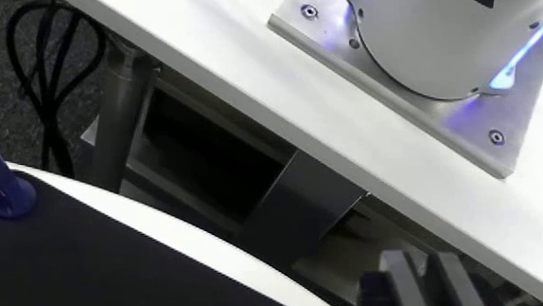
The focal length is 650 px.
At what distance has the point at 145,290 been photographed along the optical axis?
44.9cm

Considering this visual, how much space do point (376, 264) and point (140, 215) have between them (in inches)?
24.20

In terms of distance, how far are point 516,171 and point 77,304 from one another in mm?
395

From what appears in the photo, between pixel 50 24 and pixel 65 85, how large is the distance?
3.95 inches

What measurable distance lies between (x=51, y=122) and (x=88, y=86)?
34.3 cm

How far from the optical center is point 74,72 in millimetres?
962

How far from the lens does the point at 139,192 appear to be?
39.13 inches

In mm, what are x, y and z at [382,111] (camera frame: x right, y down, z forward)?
(97, -35, 566)

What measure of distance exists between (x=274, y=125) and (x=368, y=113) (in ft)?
0.275

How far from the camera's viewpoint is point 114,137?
687 mm

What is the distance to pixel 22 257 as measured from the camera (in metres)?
0.434

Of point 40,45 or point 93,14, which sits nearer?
point 93,14

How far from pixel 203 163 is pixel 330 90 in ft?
1.576

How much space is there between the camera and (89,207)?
46.5 centimetres

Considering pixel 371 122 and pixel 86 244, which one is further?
pixel 371 122

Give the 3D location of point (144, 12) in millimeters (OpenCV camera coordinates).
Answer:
(-101, -110, 532)

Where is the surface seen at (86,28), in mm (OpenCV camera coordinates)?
(-272, -180, 988)

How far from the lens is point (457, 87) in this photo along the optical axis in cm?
56.6

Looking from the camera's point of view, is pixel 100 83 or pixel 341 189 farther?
pixel 100 83

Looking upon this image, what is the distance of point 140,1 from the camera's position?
53.6cm

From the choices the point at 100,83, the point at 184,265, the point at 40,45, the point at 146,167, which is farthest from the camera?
the point at 100,83

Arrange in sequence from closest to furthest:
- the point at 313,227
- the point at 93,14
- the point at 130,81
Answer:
the point at 93,14 < the point at 130,81 < the point at 313,227

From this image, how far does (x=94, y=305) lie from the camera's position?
0.432 m
